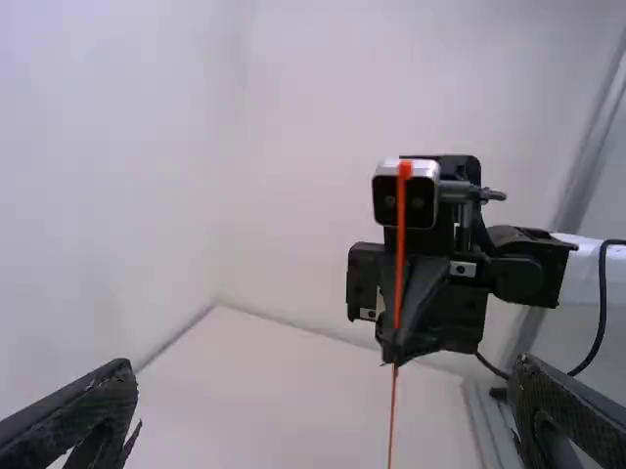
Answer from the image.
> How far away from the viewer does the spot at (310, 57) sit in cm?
Approx. 88.0 cm.
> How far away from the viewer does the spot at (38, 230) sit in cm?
Approx. 48.0 cm.
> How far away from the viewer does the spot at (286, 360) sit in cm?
Approx. 89.0 cm.
